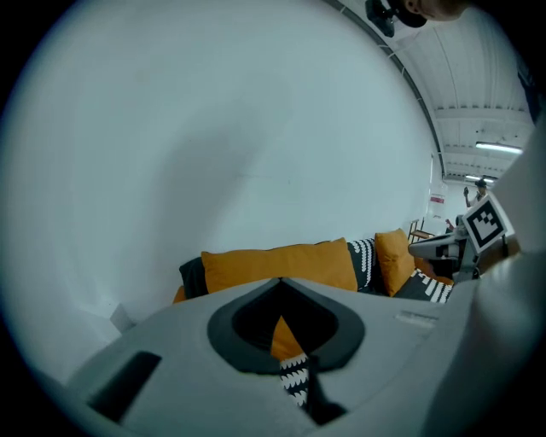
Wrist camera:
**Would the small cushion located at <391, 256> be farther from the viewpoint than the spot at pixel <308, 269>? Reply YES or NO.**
YES

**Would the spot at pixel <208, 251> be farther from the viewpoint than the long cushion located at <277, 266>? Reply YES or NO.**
YES

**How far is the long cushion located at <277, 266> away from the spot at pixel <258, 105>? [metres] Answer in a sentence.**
The distance of the long cushion located at <277, 266> from the spot at pixel <258, 105> is about 0.514 metres.

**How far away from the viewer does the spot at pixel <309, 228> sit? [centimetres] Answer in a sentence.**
The z-distance from the camera to the spot at pixel <309, 228> is 53.0 centimetres.

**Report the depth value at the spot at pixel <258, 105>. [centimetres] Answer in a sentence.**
The spot at pixel <258, 105> appears at a camera distance of 34.6 centimetres.

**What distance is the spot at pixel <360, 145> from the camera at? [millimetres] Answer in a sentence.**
From the viewpoint of this photo, the spot at pixel <360, 145> is 550 millimetres away.

